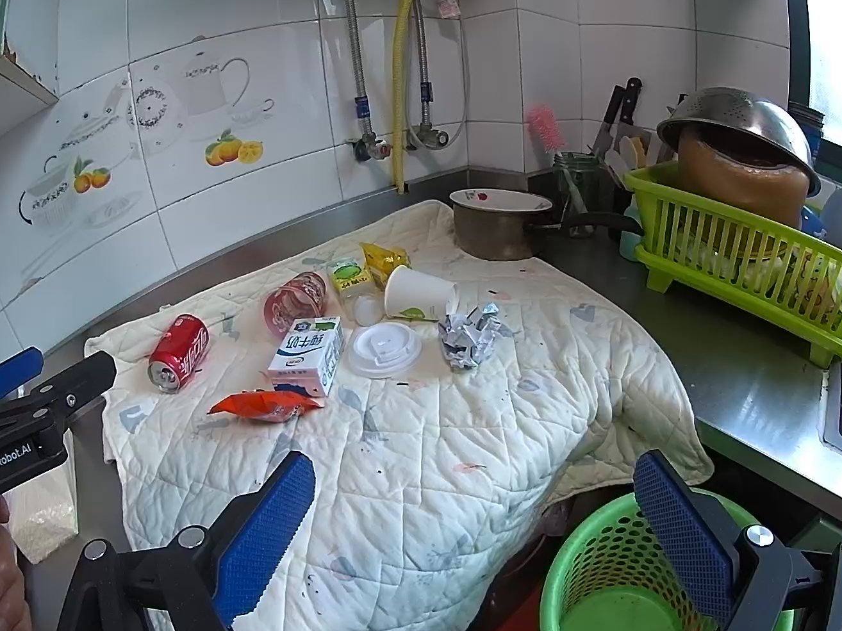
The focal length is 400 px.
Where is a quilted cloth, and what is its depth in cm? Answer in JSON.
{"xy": [437, 467], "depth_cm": 34.3}
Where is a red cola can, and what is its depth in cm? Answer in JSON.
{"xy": [181, 348], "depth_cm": 43.2}
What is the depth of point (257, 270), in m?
0.58
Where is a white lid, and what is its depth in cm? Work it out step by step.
Position in the image: (387, 348)
Edges: (350, 363), (418, 336)
Apparent span = sqrt((418 - 350)**2 + (363 - 336)**2) = 73 px
Actual span ~ 8.9 cm
Depth = focal length * actual span / apparent span = 400 * 8.9 / 73 = 48.8 cm
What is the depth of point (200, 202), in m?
0.48
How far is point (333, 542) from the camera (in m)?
0.28
